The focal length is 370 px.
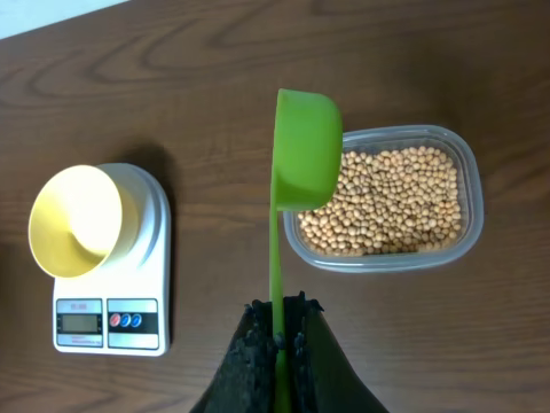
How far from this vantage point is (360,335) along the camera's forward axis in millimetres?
362

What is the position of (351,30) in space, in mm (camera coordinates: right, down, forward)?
(88, -204, 430)

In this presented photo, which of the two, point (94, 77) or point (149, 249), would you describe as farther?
point (94, 77)

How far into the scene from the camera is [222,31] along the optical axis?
48.0 cm

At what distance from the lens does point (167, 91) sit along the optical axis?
1.592 feet

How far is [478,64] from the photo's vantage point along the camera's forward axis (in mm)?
382

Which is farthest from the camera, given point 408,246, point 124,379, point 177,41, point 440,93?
point 177,41

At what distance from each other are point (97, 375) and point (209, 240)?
208 millimetres

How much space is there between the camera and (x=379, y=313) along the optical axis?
0.36 metres

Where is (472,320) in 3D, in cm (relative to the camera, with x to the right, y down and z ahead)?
(18.0, 10.4, 33.8)

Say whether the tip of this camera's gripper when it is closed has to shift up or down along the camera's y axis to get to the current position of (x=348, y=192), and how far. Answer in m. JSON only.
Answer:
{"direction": "up", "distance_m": 0.047}

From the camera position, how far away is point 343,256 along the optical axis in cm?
31.5

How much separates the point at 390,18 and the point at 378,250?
0.27m

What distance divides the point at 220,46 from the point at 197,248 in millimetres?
260

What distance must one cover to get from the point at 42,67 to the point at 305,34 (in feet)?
1.35

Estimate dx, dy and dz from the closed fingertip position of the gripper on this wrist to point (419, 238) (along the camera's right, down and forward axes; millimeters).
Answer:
(126, -7, 225)

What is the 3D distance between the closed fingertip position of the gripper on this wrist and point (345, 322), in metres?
0.29

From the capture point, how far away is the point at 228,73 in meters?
0.46

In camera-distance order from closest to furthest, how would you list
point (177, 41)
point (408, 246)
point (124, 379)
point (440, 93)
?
point (408, 246), point (440, 93), point (124, 379), point (177, 41)

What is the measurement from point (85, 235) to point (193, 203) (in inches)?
5.02

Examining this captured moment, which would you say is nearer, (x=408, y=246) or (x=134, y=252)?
(x=408, y=246)

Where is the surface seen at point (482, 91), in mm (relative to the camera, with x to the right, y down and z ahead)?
(211, -117, 376)

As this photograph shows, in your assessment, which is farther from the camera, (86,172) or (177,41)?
(177,41)

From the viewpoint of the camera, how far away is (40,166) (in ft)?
1.71

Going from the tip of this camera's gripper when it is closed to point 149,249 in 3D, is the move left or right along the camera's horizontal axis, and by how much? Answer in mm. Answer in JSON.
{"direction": "left", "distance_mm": 138}

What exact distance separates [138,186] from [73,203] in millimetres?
77

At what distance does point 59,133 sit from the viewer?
0.52 metres
